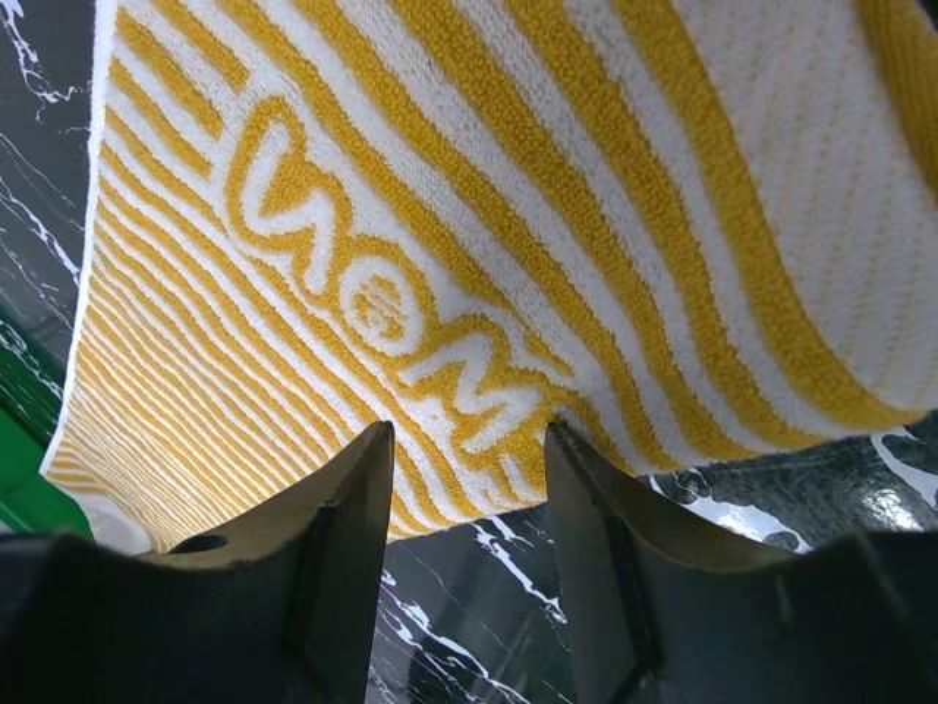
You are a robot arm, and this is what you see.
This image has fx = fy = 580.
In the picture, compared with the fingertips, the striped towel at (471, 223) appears higher.
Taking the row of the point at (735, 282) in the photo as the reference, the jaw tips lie below it.
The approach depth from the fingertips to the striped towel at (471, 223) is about 1.8 centimetres.
